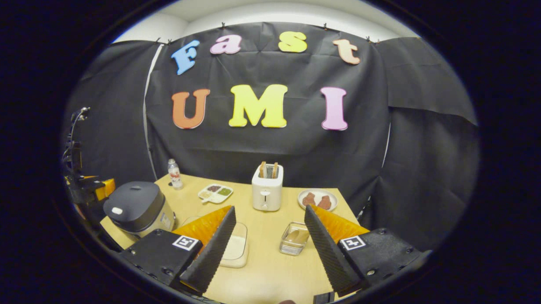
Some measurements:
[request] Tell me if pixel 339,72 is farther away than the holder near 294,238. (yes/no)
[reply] Yes.
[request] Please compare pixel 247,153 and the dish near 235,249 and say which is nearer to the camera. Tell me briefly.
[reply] Between pixel 247,153 and the dish near 235,249, the lens is nearest to the dish near 235,249.
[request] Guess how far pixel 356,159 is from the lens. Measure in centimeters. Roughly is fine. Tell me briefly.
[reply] Measured from the camera, pixel 356,159 is 83 cm away.
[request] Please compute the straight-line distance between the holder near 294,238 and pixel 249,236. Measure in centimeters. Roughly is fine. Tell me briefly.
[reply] The holder near 294,238 and pixel 249,236 sit about 17 cm from each other.
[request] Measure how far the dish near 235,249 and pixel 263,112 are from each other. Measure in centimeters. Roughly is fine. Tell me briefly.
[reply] The vector from the dish near 235,249 to pixel 263,112 has a length of 82 cm.
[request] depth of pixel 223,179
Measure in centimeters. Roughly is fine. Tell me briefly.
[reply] Seen from the camera, pixel 223,179 lies at a depth of 94 cm.
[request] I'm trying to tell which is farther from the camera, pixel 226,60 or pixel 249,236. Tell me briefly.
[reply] In this photo, of pixel 226,60 and pixel 249,236, the more distant one is pixel 226,60.
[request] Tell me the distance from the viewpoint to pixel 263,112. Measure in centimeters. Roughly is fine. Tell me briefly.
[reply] The distance from the camera to pixel 263,112 is 85 cm.
